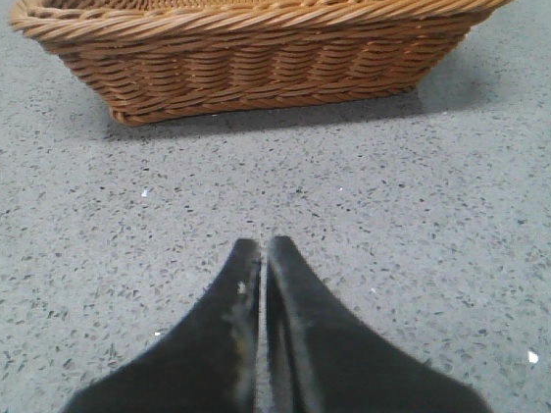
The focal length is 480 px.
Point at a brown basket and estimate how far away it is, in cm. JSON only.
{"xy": [269, 51], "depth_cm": 22.3}
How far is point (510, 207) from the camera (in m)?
0.197
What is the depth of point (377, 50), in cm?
23.2
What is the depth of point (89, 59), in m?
0.221
